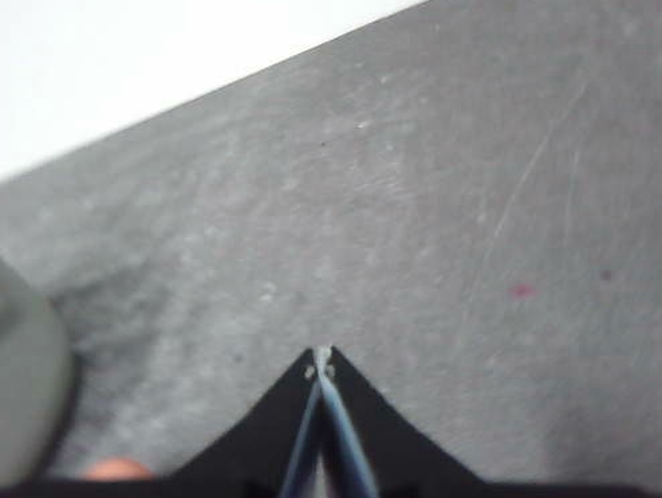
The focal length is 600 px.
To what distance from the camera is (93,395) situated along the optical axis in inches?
14.83

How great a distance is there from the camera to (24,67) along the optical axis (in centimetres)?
81.1

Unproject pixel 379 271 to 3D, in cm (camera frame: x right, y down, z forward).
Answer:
(2.8, 1.3, 34.6)

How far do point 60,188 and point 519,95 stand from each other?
1.857 feet

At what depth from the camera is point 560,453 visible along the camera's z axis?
22.1cm

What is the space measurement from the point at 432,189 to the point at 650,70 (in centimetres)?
15.4

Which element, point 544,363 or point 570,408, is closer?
point 570,408

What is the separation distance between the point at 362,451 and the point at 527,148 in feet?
1.069

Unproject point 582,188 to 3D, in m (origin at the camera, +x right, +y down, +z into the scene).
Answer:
(0.134, -0.032, 0.325)

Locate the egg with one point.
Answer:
[121, 470]

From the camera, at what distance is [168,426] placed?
325 millimetres

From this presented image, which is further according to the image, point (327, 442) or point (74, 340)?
point (74, 340)

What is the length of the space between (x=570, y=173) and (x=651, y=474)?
0.182 m

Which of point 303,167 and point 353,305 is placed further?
point 303,167

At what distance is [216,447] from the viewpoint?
8.7 cm

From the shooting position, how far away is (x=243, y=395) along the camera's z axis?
0.318m

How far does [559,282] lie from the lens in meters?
0.282

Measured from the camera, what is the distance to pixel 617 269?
27.3cm
